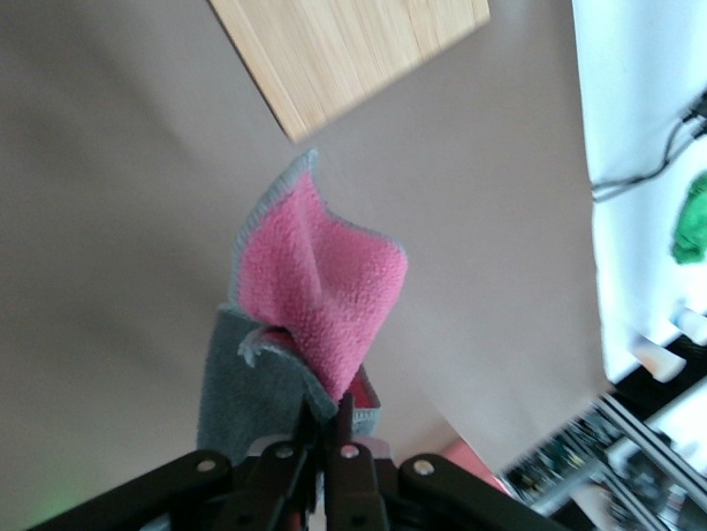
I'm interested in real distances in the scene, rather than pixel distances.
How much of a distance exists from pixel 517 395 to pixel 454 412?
167mm

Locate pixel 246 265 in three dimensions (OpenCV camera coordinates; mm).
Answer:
(-32, 0, 137)

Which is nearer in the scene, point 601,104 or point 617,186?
point 601,104

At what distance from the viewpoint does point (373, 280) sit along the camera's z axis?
14.3 centimetres

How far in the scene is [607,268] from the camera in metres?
0.813

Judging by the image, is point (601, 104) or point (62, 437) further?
point (601, 104)

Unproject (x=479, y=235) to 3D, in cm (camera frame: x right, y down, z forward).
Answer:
(17.5, -4.2, 61.9)

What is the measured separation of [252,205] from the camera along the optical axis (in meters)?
0.461

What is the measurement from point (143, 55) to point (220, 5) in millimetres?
74

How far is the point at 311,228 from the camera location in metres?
0.147

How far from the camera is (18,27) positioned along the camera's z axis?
0.316m

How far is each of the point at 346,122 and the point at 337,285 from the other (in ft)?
1.139

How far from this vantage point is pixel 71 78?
343mm

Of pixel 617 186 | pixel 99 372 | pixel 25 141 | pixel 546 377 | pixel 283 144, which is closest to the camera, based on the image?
pixel 25 141

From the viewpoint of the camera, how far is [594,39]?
0.530 m

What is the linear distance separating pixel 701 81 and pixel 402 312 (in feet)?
1.840

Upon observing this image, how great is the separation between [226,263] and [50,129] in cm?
19.7

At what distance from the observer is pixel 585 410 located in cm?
112.7

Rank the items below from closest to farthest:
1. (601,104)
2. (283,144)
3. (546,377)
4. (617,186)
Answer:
(283,144)
(601,104)
(617,186)
(546,377)

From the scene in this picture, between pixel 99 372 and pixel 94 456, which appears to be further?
pixel 94 456

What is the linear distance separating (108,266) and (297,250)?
370 millimetres

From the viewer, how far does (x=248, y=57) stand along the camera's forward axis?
37.7cm

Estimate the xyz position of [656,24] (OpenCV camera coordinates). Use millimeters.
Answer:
(383, -304, 557)
